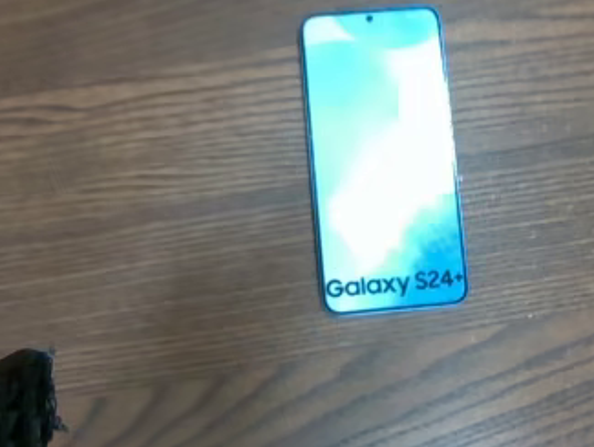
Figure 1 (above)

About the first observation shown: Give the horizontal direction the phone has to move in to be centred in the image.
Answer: Left
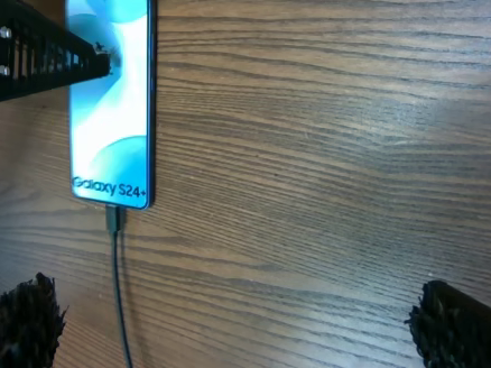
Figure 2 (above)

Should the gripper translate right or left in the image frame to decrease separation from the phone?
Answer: Left
